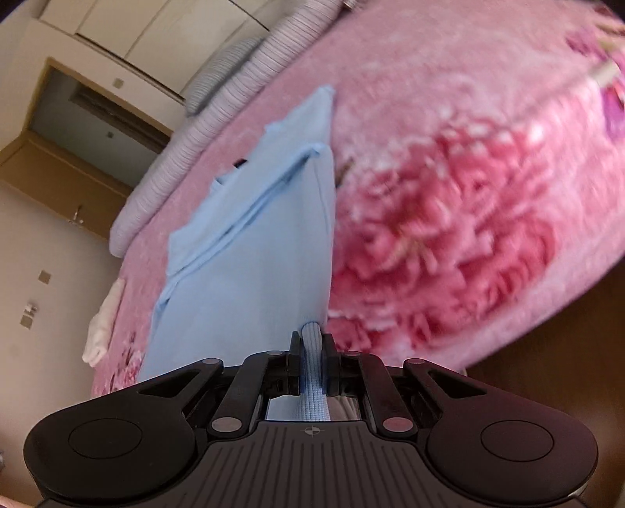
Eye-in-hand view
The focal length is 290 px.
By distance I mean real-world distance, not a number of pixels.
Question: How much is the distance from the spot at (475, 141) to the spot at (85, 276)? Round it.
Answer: Close to 245 centimeters.

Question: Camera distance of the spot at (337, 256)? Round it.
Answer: The spot at (337, 256) sits about 26 centimeters away.

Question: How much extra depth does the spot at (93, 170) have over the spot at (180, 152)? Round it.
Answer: It's 106 centimeters deeper.

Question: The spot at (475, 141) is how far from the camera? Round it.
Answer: I'd estimate 19 centimeters.

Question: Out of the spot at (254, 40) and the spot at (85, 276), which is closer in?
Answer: The spot at (254, 40) is nearer.

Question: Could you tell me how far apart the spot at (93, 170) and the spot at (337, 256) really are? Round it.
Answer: 278 centimeters

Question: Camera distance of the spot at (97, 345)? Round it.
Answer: The spot at (97, 345) sits about 80 centimeters away.

